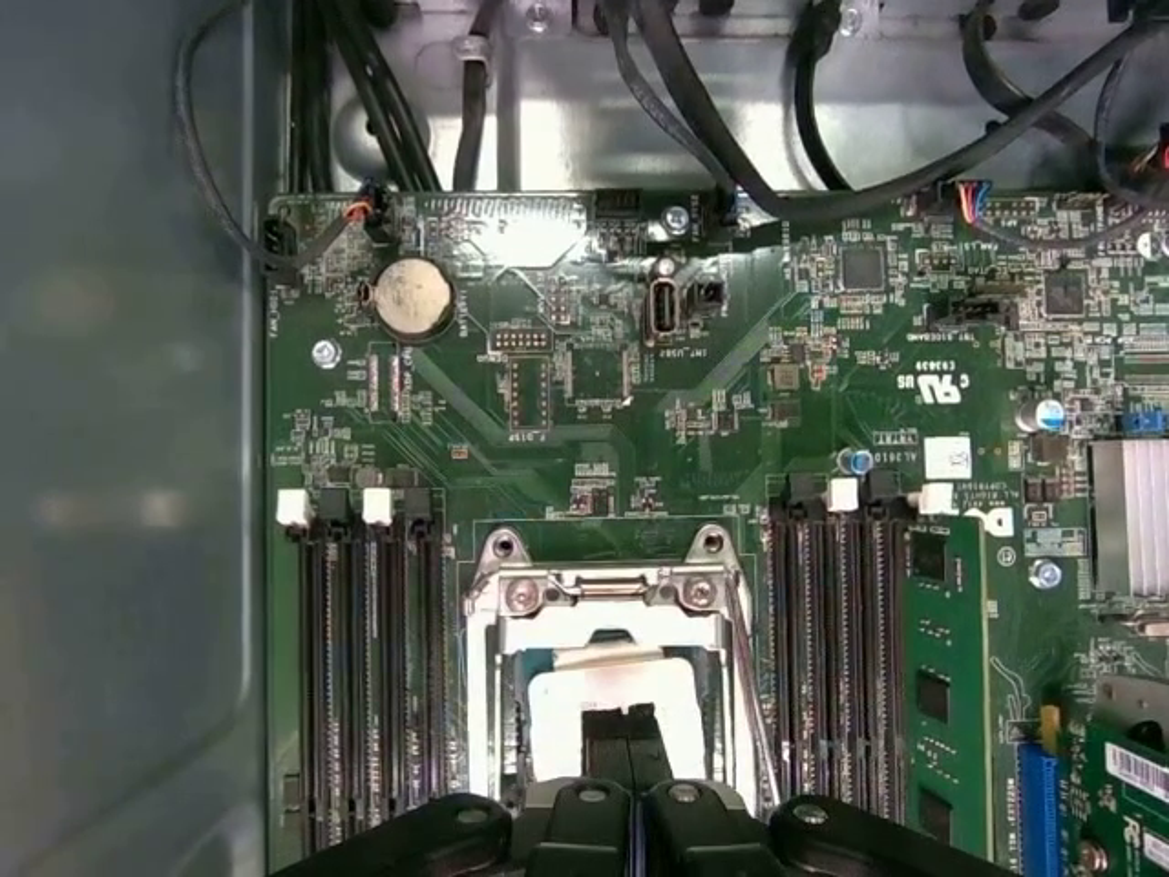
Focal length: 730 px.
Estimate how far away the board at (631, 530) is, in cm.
19.9
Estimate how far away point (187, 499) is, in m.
0.155
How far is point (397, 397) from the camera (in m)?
0.194
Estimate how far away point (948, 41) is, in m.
0.218
